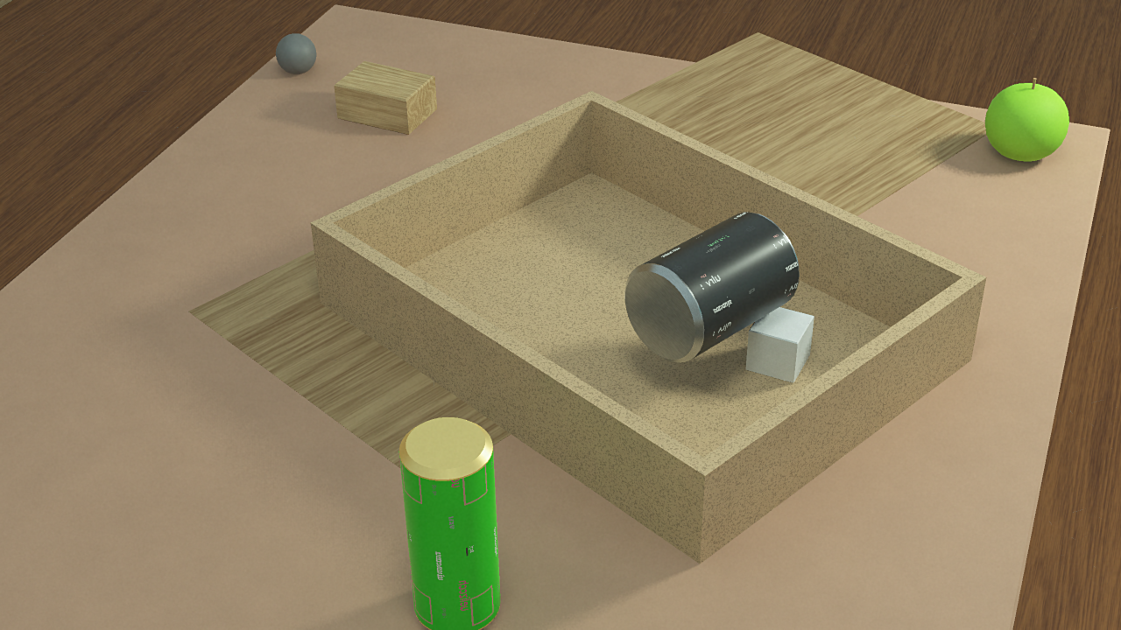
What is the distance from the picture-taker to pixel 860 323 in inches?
46.26

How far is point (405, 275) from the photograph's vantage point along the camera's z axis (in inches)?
43.59

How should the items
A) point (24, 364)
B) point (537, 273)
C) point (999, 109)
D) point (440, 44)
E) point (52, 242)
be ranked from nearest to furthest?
1. point (24, 364)
2. point (537, 273)
3. point (999, 109)
4. point (440, 44)
5. point (52, 242)

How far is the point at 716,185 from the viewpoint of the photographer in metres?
1.25

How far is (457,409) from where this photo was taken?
1.10 m

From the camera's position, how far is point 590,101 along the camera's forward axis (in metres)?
1.32

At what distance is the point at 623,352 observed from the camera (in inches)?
45.24

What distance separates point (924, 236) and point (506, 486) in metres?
0.45

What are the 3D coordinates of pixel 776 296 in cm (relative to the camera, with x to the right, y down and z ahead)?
(15.2, -1.3, 108.3)

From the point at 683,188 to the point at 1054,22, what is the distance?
2.24 metres

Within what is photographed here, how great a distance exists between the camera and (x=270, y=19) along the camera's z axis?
129.84 inches

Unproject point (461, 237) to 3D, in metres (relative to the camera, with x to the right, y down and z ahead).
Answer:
(-0.082, -0.064, 1.276)

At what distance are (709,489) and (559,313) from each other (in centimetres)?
28.6

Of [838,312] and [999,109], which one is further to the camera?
[999,109]

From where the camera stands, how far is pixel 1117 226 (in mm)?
2604

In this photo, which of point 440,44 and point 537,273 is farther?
point 440,44

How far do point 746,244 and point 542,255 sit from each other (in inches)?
9.22
